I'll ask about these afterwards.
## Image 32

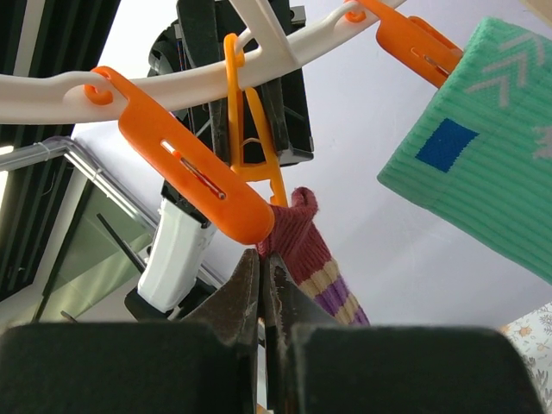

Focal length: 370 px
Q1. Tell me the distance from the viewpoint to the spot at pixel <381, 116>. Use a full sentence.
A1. The spot at pixel <381, 116> is at a depth of 61.2 cm.

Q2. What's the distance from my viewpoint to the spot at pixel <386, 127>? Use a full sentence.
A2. Relative to the camera, the spot at pixel <386, 127> sits at a depth of 61.5 cm.

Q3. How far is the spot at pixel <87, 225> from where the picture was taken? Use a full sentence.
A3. The image puts the spot at pixel <87, 225> at a depth of 349.8 cm.

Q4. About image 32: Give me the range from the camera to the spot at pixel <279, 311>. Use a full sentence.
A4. By my estimate, the spot at pixel <279, 311> is 8.3 cm from the camera.

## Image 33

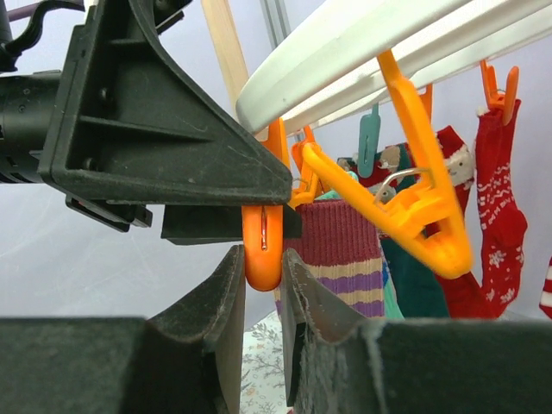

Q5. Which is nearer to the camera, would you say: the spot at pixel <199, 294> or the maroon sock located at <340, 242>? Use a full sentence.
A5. For the spot at pixel <199, 294> versus the maroon sock located at <340, 242>, closer to the camera is the spot at pixel <199, 294>.

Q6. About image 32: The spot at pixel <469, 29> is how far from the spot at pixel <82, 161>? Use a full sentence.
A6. The spot at pixel <469, 29> lies at a distance from the spot at pixel <82, 161> of about 84.7 cm.

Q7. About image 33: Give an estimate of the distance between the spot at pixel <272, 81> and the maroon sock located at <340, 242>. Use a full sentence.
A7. The spot at pixel <272, 81> and the maroon sock located at <340, 242> sit about 14.5 cm from each other.

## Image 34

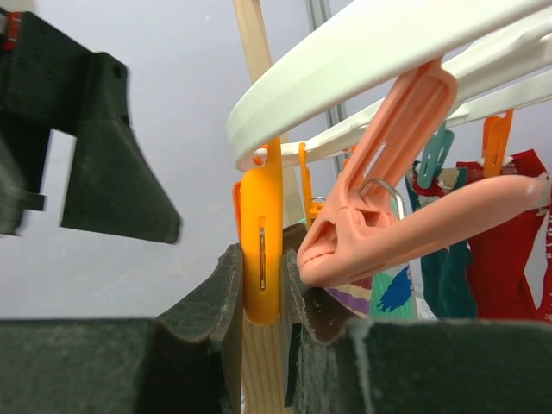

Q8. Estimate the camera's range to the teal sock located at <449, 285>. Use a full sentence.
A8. The distance from the camera to the teal sock located at <449, 285> is 33.8 cm.

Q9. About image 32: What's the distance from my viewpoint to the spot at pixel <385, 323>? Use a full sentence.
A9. The spot at pixel <385, 323> is at a depth of 75.9 cm.

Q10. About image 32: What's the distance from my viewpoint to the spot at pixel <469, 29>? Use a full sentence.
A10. The camera sees the spot at pixel <469, 29> at a depth of 52.3 cm.

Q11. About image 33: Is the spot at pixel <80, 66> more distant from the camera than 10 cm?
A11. Yes.

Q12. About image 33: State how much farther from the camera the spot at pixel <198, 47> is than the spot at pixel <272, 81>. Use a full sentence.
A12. Along the depth axis, the spot at pixel <198, 47> lies beyond the spot at pixel <272, 81> by 50.9 cm.

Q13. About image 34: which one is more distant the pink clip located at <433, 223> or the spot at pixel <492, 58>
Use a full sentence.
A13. Between the spot at pixel <492, 58> and the pink clip located at <433, 223>, the one that lies farther from the camera is the spot at pixel <492, 58>.

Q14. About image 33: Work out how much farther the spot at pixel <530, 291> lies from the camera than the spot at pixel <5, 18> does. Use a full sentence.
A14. Relative to the spot at pixel <5, 18>, the spot at pixel <530, 291> is further back by 37.0 cm.

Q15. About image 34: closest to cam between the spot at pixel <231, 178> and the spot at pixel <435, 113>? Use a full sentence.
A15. Between the spot at pixel <231, 178> and the spot at pixel <435, 113>, the one more in the foreground is the spot at pixel <435, 113>.

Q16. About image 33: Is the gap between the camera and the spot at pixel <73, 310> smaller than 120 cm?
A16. Yes.

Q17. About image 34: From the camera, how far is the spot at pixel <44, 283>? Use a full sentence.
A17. Along the camera's viewing axis, the spot at pixel <44, 283> is 56.8 cm out.

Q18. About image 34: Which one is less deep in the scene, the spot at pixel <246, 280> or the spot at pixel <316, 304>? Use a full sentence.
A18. Checking the spot at pixel <246, 280> against the spot at pixel <316, 304>, the one with less depth is the spot at pixel <316, 304>.

